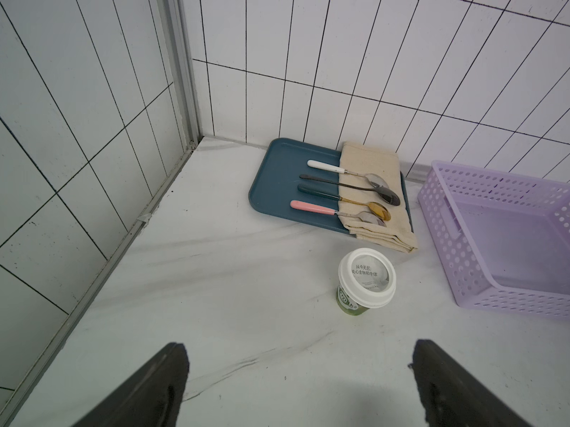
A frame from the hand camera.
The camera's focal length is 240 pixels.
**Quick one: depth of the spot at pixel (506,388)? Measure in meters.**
0.300m

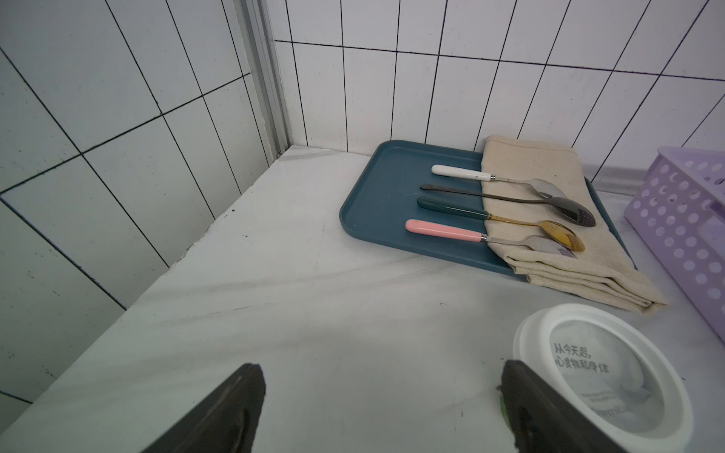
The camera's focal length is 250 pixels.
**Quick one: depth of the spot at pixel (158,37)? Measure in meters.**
0.256m

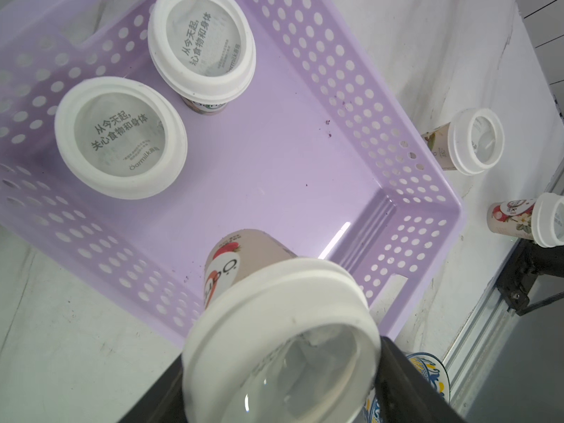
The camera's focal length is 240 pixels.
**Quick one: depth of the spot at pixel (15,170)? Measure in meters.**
0.162m

